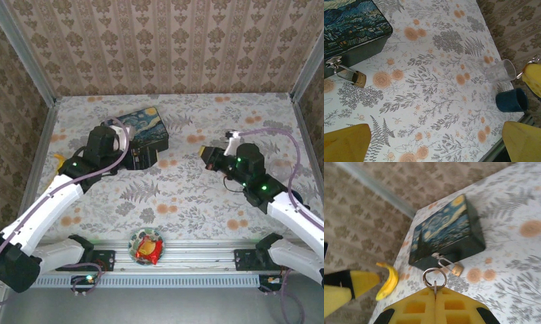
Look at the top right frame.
To center the gripper on the padlock at column 358, row 78, go left or right?
left
What direction, left or right, puts the gripper in line with the tin at column 351, row 27?
left
What is the up/down distance the TCP must travel in the tool frame to align with the tin at column 351, row 27, in inches? No need to be exact.
up by 2 inches
